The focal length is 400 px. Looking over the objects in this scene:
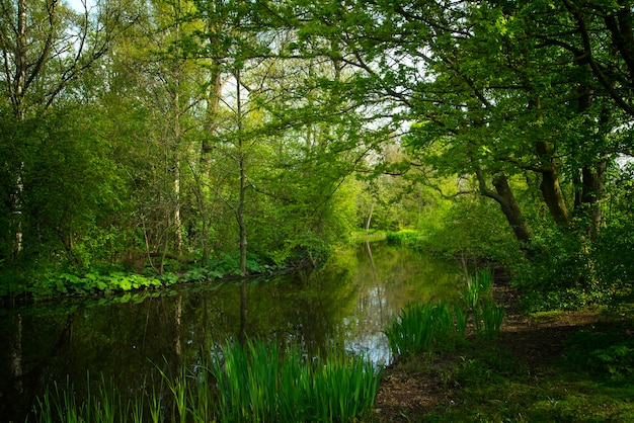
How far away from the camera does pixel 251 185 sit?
1483 centimetres

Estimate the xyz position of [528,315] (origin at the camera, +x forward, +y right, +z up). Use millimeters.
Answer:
(7109, 3761, -1849)

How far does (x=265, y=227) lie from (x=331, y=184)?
34.6 feet

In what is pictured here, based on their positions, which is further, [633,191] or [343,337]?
[343,337]

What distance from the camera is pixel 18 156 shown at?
30.3 ft

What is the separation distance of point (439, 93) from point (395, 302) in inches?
258

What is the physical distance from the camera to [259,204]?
16.1m

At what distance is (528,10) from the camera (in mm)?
3391

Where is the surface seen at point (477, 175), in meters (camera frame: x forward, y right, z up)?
(8.98, 3.61, 0.81)

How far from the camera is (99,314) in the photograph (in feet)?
31.1

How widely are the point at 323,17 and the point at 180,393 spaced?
4364 millimetres

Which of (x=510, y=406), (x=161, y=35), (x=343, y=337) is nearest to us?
(x=510, y=406)

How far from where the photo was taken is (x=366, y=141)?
20.0 ft

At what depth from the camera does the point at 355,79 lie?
5305 mm

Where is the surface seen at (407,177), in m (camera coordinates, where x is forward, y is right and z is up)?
(7.21, 1.64, 0.61)

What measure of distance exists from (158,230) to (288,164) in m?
7.93

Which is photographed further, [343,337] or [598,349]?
[343,337]

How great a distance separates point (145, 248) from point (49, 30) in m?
7.08

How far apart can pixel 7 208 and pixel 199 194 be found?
5352 mm

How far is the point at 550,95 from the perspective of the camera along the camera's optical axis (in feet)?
18.0

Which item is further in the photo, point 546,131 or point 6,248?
point 6,248

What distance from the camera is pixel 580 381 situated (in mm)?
3908

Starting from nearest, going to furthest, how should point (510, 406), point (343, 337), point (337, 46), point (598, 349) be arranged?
point (510, 406), point (598, 349), point (337, 46), point (343, 337)
